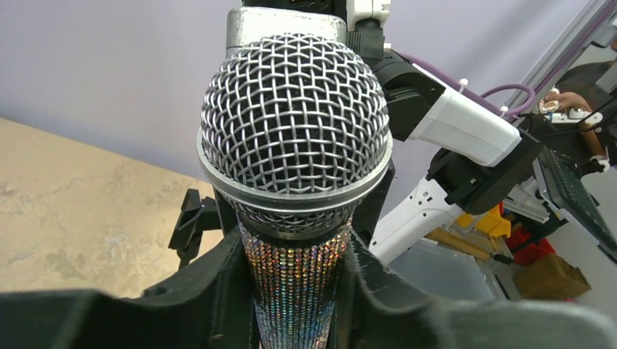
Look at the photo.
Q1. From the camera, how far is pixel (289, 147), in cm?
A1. about 7.5 cm

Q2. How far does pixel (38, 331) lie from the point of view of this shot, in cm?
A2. about 3.1 cm

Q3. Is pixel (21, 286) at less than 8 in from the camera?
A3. no

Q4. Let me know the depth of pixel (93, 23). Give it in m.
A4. about 0.572 m

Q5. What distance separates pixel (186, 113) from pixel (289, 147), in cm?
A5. about 66.6 cm

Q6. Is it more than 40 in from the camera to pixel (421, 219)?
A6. no

